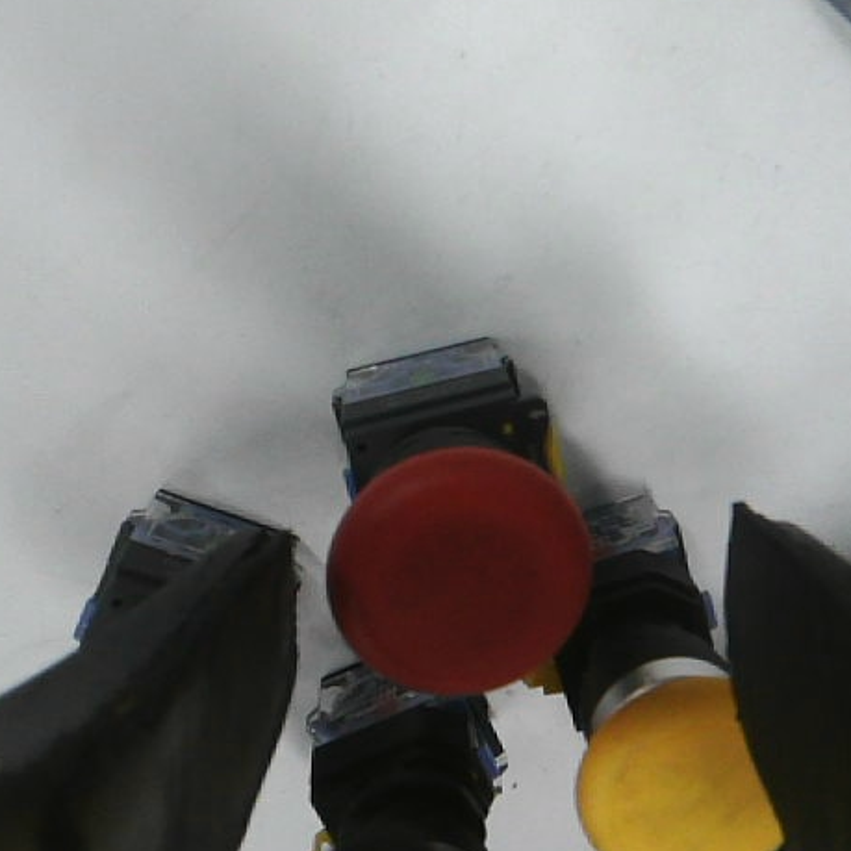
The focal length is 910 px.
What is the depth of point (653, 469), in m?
0.21
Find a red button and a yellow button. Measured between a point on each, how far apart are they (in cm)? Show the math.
Red button: pixel (460, 551), depth ~ 12.8 cm
Yellow button: pixel (670, 788), depth ~ 14.3 cm
Offset in the image plane ~ 5.1 cm
Depth offset = 14.3 - 12.8 = 1.5 cm
Distance = sqrt(offset in the image plane**2 + depth offset**2) = sqrt(5.1**2 + 1.5**2) = 5.3 cm
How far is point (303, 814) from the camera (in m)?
0.22
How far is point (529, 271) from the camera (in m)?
0.20
